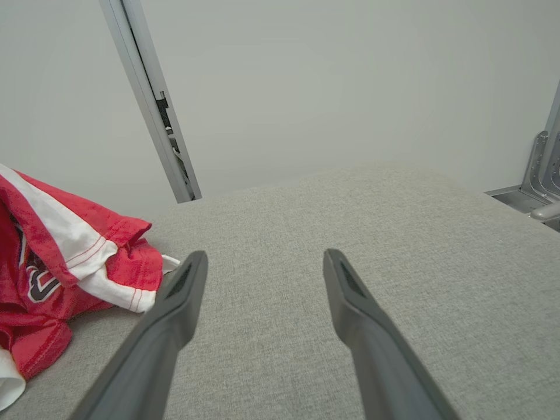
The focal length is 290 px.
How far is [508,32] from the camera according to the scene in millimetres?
688

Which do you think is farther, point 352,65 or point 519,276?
point 352,65

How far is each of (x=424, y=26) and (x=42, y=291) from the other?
817 millimetres

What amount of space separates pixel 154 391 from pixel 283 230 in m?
0.257

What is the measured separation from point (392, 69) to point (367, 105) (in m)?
0.094

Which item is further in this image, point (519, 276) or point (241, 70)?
point (241, 70)

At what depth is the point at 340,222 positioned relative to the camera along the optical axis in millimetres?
316

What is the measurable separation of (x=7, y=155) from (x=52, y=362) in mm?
622

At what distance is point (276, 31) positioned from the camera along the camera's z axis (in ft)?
1.942

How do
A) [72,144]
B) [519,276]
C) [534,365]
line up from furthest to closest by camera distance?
[72,144]
[519,276]
[534,365]

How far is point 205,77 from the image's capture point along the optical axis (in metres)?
0.605

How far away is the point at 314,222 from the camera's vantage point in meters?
0.322

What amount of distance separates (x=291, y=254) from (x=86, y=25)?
59.8 centimetres

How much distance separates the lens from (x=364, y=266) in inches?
9.80

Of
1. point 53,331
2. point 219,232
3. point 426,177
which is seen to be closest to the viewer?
point 53,331

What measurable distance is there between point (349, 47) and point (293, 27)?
13.4 cm

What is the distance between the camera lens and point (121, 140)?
617 millimetres

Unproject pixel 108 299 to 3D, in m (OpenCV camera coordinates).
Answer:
(-0.131, 0.069, 0.209)

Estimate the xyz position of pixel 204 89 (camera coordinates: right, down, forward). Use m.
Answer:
(-0.167, -0.264, 0.615)

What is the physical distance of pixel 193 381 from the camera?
176 mm

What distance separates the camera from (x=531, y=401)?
0.481ft

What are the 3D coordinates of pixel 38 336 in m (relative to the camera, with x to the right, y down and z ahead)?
(-0.177, 0.093, 0.194)
